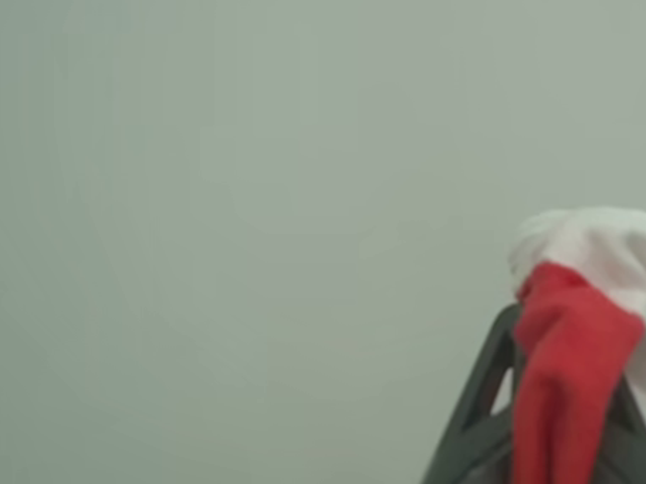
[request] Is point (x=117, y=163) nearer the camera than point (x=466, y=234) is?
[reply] Yes.
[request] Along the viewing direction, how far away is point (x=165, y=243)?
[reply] The camera is separated from point (x=165, y=243) by 18.8 in.
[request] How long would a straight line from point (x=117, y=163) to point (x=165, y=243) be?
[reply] Going straight from point (x=117, y=163) to point (x=165, y=243) covers 2.2 in.
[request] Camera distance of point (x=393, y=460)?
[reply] The image puts point (x=393, y=460) at a depth of 23.2 in.
